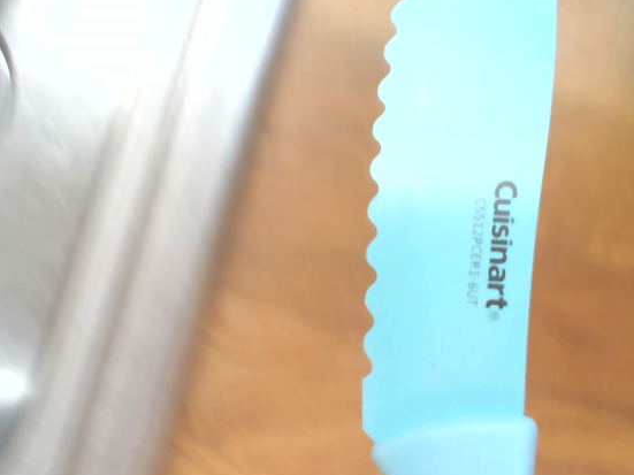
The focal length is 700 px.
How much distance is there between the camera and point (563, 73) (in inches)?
9.82

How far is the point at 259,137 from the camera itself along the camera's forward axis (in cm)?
24.3

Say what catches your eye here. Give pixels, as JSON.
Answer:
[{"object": "knife", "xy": [461, 189]}]

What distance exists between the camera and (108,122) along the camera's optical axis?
23.9 cm

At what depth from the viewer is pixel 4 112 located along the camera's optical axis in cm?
23.7

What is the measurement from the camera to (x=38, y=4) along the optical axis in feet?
0.79

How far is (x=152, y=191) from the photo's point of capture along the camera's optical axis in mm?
238

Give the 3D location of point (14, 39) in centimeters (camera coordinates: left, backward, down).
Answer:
(10.3, -23.9, -6.8)

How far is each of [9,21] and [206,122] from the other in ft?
0.25

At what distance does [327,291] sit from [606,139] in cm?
11.3

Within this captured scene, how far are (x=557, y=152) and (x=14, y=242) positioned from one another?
0.19 meters

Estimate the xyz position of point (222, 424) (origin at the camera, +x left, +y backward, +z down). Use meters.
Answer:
(0.032, -0.236, 0.063)

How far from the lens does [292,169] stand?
0.24m

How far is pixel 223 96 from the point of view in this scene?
0.24 meters

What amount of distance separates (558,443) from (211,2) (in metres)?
0.19
